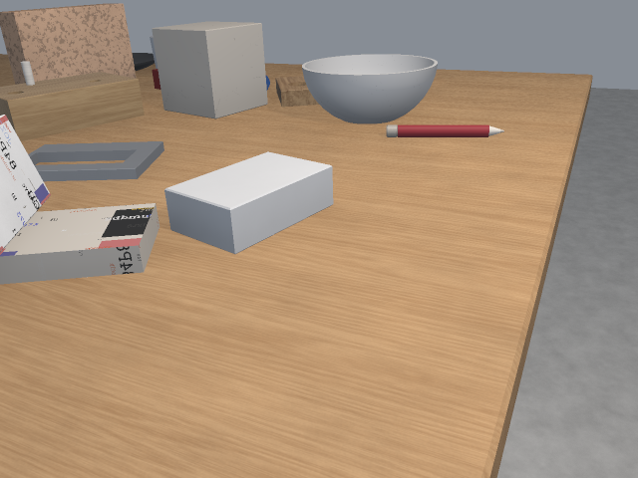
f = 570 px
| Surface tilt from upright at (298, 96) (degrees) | 0 |
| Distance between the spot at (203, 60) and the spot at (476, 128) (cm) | 26.1 |
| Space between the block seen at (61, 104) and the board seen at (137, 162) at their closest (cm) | 5.9 |
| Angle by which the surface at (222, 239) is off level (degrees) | 90 |
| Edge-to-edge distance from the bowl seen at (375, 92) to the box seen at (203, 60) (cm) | 6.5 |
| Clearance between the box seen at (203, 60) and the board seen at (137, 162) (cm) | 10.7 |
